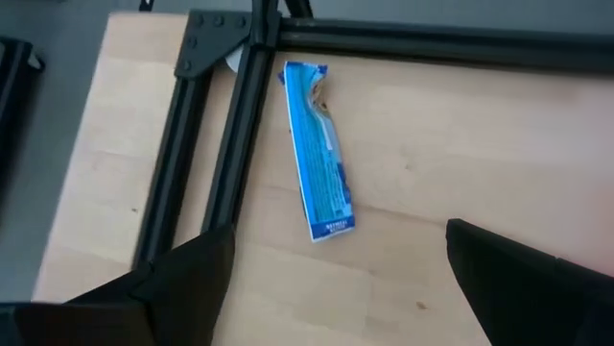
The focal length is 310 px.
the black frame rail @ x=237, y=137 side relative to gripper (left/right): left
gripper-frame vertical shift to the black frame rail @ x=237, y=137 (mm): up by 1
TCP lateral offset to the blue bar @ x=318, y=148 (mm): left by 4
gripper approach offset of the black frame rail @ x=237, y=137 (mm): 143
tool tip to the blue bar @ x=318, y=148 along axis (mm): 117
